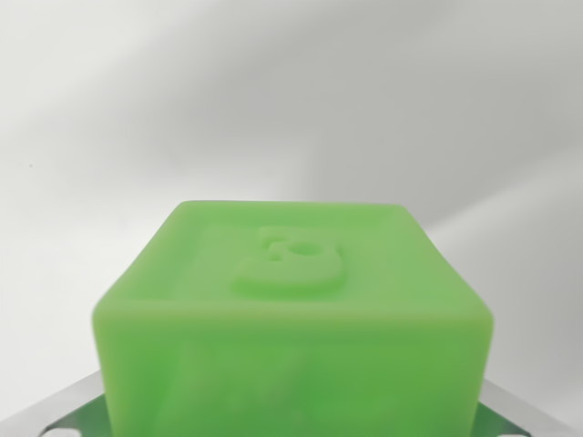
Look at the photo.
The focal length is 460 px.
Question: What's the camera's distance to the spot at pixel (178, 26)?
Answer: Roughly 16.2 centimetres.

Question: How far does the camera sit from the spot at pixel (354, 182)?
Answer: Roughly 17.8 centimetres.

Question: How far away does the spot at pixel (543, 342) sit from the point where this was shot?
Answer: Roughly 19.7 centimetres.

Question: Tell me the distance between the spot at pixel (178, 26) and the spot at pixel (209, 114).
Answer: Roughly 3.1 centimetres.

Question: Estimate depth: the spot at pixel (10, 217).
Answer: Roughly 18.3 centimetres.

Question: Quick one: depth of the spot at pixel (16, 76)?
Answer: Roughly 16.8 centimetres.

